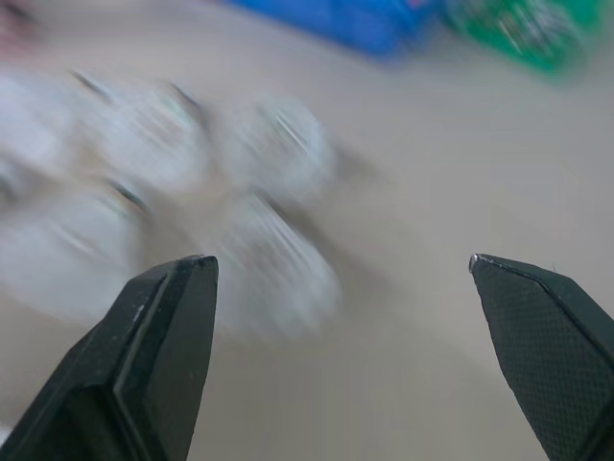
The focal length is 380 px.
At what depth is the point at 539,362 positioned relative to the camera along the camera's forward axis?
0.239ft

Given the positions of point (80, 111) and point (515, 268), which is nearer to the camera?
point (515, 268)

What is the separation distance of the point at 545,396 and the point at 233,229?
0.14 meters

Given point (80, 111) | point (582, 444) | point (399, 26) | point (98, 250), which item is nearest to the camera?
point (582, 444)

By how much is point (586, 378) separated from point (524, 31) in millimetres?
374

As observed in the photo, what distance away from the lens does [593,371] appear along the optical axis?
0.06 metres

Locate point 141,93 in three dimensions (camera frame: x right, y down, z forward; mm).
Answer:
(-113, -93, 251)

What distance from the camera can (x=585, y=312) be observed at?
65 millimetres

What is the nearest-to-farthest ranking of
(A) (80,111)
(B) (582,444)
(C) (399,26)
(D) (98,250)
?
(B) (582,444) → (D) (98,250) → (A) (80,111) → (C) (399,26)

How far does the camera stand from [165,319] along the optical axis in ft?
0.21

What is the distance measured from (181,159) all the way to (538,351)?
0.20m

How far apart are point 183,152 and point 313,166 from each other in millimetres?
77

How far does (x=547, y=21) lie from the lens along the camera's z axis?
0.33 m

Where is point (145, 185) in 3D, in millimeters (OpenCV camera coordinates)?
(-95, -26, 216)

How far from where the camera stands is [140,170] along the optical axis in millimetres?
219

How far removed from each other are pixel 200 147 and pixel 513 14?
30.4cm

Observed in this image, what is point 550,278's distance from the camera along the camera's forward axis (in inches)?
2.90

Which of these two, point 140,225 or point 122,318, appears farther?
point 140,225

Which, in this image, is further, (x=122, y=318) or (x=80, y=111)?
(x=80, y=111)

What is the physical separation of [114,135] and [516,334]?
0.771 feet

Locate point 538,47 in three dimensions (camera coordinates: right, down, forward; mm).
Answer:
(213, -170, 342)

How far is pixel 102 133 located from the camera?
0.23 metres

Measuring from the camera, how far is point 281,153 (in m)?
0.22
